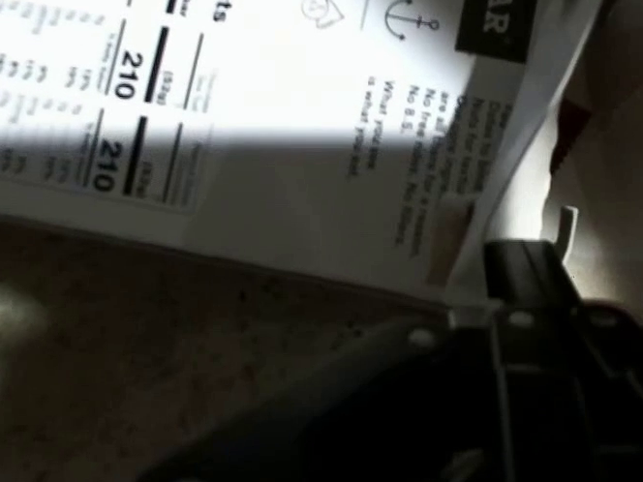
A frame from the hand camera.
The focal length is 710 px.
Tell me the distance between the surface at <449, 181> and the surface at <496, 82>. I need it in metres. 0.036
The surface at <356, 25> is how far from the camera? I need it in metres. 0.237
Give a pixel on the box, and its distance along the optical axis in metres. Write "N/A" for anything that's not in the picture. <287, 80>, 0.239 m
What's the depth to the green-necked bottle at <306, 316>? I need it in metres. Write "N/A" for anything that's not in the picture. N/A
